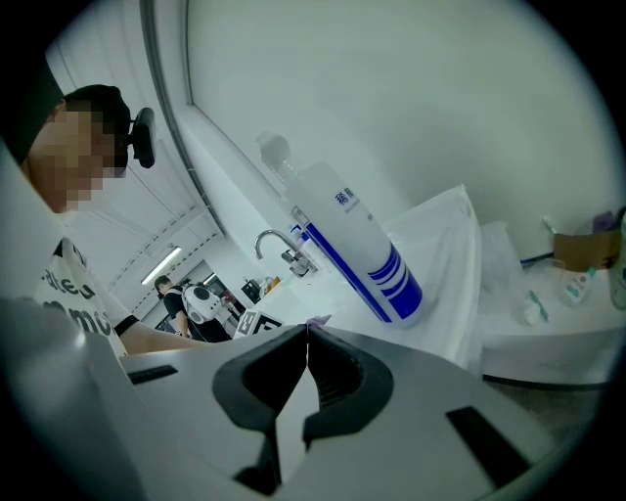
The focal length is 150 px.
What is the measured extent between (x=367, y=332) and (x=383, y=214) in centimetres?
45.9

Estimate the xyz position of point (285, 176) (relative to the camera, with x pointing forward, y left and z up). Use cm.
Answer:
(12.2, 2.2, 6.7)

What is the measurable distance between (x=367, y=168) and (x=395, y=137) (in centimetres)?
13.6

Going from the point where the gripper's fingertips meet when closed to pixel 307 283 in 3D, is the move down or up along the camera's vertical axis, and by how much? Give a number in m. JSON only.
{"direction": "down", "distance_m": 0.070}

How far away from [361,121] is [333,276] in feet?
1.519

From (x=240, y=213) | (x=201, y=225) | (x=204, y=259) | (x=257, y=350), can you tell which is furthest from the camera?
(x=204, y=259)

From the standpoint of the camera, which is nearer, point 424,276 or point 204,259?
point 424,276

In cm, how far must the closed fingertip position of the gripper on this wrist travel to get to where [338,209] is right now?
9.2

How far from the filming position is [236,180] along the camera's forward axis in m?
0.815

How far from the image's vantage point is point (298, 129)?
0.483 meters

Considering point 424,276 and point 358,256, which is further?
point 424,276

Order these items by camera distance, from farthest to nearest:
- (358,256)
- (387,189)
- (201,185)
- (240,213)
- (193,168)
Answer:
(201,185) → (193,168) → (240,213) → (387,189) → (358,256)

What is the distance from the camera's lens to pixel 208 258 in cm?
356.7

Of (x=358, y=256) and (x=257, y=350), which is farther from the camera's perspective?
(x=358, y=256)

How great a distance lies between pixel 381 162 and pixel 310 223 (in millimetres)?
420

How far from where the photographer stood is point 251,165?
0.857 metres

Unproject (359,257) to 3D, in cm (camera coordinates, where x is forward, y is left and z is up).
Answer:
(11.9, -4.1, -0.5)

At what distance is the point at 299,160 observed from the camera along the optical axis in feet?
1.960

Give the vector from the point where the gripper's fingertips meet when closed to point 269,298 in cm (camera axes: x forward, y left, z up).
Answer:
(75.5, 24.2, -23.0)

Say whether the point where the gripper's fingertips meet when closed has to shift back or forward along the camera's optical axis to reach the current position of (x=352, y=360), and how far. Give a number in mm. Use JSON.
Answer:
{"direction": "back", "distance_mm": 45}

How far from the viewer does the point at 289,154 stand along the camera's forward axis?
115 mm

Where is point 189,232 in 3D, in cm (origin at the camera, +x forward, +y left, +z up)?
(295.0, 289.6, 47.9)

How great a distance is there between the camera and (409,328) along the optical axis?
0.403ft

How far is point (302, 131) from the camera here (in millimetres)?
480

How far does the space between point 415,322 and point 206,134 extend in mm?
1451

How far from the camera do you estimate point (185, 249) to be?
3256 mm

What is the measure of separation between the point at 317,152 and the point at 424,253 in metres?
0.526
